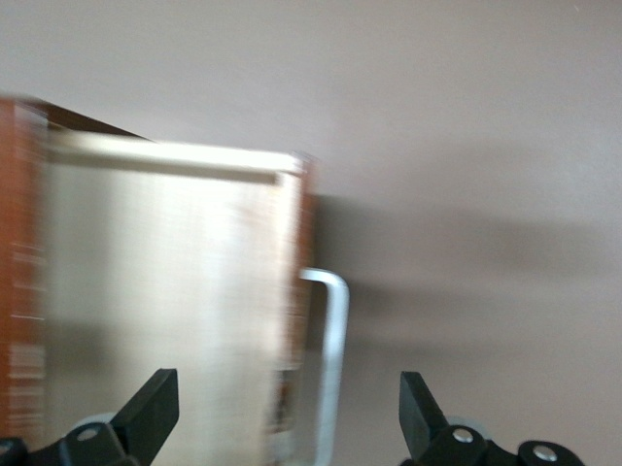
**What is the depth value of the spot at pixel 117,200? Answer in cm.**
26.1cm.

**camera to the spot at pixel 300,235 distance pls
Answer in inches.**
10.5in.

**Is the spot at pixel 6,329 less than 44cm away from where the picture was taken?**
Yes.

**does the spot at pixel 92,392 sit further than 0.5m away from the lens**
No.

